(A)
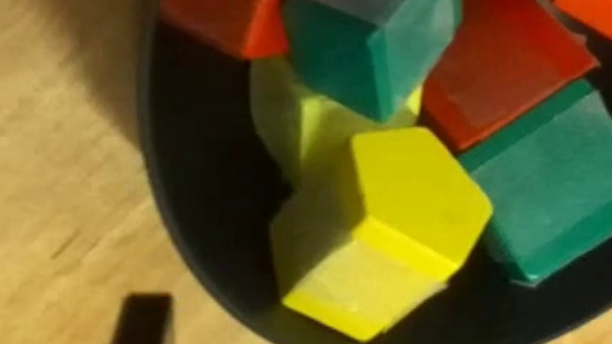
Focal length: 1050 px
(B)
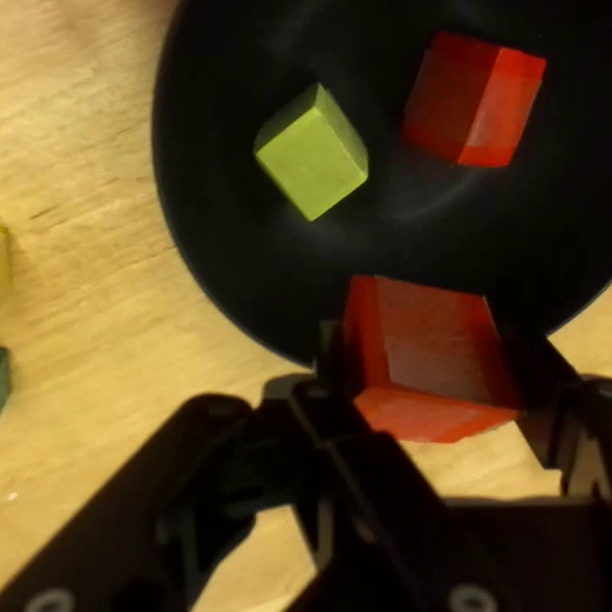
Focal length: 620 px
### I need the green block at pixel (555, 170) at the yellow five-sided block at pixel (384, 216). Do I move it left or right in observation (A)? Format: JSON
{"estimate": "left"}

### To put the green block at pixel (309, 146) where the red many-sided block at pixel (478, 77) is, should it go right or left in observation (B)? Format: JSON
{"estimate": "right"}

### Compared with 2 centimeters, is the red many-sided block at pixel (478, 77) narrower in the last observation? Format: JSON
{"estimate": false}

